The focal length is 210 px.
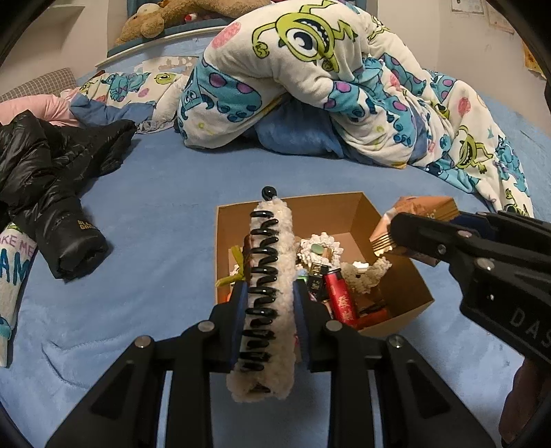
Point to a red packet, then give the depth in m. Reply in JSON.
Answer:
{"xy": [341, 298], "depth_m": 0.193}

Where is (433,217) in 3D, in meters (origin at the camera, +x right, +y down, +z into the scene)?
(0.089, -0.007, 0.090)

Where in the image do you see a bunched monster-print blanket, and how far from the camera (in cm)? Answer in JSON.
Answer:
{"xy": [327, 86], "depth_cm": 35.2}

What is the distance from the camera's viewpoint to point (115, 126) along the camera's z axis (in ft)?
1.75

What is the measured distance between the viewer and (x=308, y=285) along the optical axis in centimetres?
21.3

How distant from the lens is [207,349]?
0.230 ft

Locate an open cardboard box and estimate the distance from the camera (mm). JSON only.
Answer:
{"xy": [410, 276], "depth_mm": 186}

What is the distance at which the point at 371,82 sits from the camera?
1.386ft

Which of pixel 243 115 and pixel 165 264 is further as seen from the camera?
pixel 243 115

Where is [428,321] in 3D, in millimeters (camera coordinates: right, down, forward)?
(211, 120, 204)

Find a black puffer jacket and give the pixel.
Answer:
[52, 172]

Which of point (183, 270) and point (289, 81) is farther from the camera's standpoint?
point (289, 81)

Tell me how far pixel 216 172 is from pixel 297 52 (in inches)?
12.66

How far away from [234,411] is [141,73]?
1.31 metres

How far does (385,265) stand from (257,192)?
27.9 centimetres

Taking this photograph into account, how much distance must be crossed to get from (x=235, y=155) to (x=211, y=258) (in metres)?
0.35

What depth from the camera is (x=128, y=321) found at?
21.0 centimetres

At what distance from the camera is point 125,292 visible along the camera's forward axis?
241 millimetres

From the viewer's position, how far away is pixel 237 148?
570 mm

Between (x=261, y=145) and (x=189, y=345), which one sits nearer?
(x=189, y=345)

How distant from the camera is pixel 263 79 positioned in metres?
0.38
